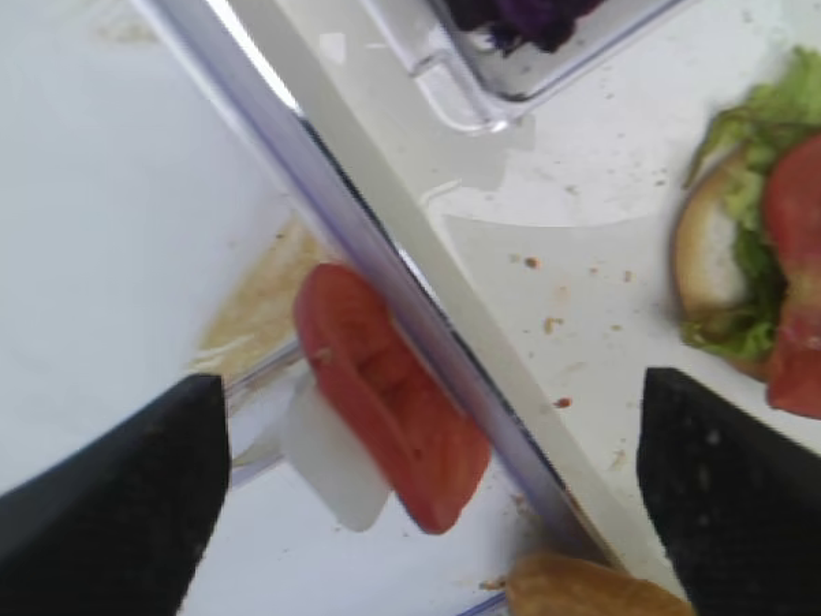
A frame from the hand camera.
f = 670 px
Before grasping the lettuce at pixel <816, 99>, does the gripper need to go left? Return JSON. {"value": false}
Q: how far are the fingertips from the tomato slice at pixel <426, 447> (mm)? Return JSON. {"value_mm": 64}
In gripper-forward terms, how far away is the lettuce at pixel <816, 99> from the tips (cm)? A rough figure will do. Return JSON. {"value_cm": 9}
